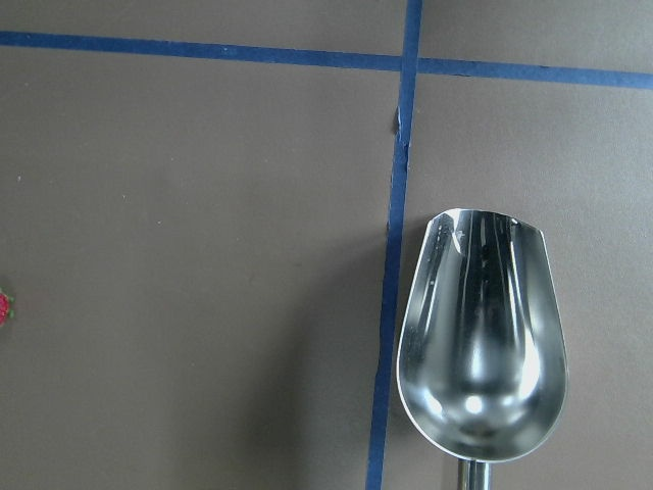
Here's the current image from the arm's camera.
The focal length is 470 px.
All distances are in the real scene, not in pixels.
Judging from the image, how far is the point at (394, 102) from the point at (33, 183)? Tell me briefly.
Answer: About 9.8 inches.
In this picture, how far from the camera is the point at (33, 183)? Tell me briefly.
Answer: I'd say 12.6 inches.
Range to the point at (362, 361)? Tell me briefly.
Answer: Close to 12.3 inches.
